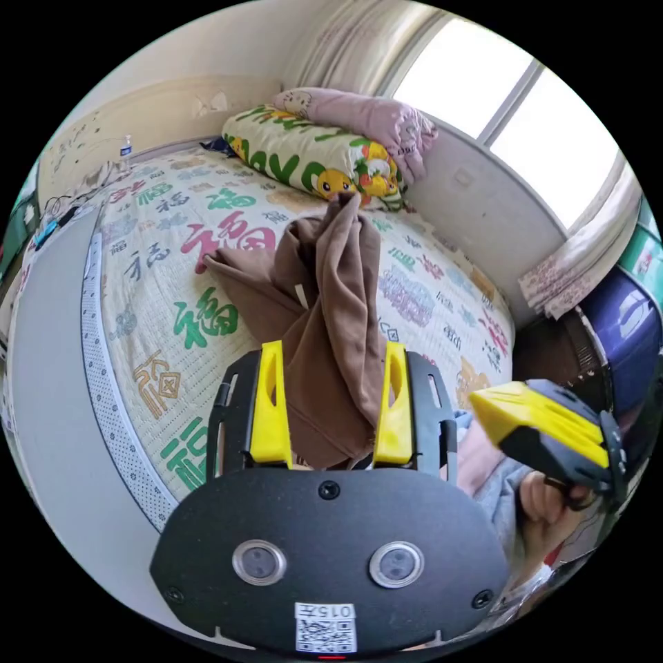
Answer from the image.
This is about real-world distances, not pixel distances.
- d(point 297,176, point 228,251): 43 cm
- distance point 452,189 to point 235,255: 102 cm
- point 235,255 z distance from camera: 27 cm
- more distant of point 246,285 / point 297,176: point 297,176
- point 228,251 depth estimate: 27 cm
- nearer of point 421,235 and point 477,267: point 421,235
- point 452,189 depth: 66 cm
